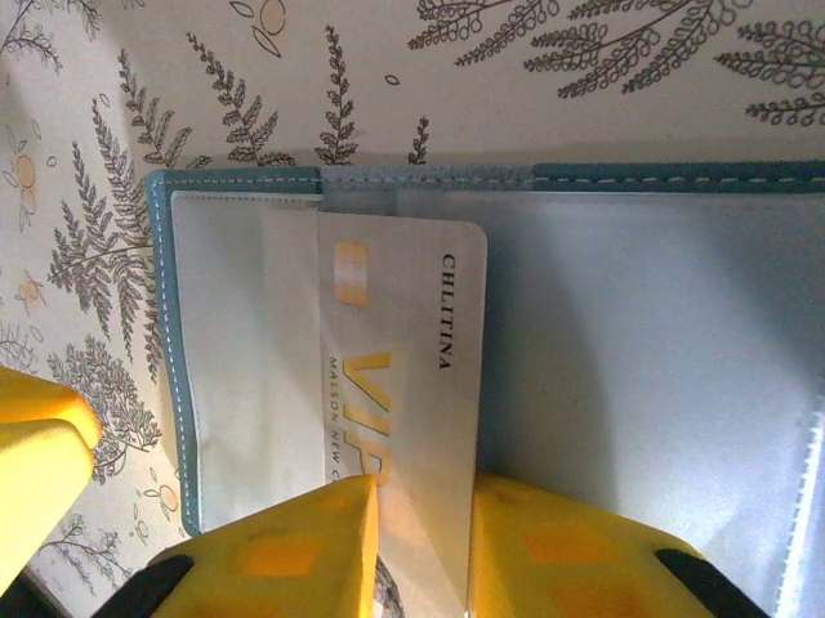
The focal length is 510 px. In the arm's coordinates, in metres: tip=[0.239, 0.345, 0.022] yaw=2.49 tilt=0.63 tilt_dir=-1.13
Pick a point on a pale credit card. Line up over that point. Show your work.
Pale credit card: pixel (400, 280)
Spot straight below the gripper: (423, 499)
Error right in the picture ~ -0.005 m
Error up in the picture ~ 0.041 m
Picture right, in the arm's axes = (cos(yaw), sin(yaw)) = (cos(2.49), sin(2.49)) = (-0.795, 0.606)
Picture up, in the arm's axes = (-sin(yaw), cos(yaw)) = (-0.606, -0.795)
Move = error right * picture right + error up * picture up = -0.005 * (-0.795, 0.606) + 0.041 * (-0.606, -0.795) = (-0.021, -0.036) m
Target = tip + move = (0.239, 0.345) + (-0.021, -0.036) = (0.218, 0.309) m
Length of the move = sqrt((-0.021)**2 + (-0.036)**2) = 0.042 m
Lined up already (within 0.02 m)? 0.042 >= 0.02, so no
